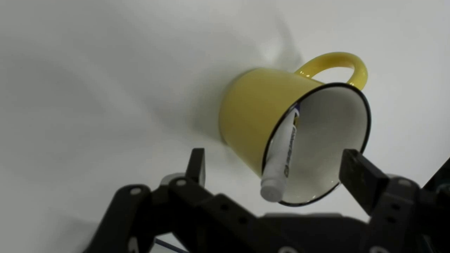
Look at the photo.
If I'm looking through this camera, how far away is the white marker? 163 millimetres, roughly.
Determine the length of the white marker. Somewhere around 55 millimetres.
teleop here, will the white marker fit between the pads at 36 millimetres open? Yes.
